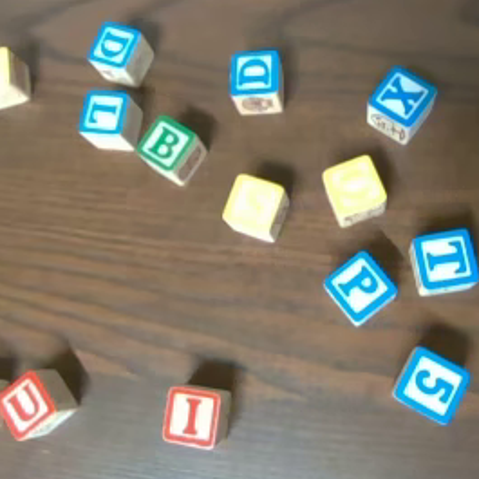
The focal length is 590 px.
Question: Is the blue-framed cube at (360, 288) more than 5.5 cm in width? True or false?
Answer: False.

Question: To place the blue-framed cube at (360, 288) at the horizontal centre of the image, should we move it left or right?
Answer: Left.

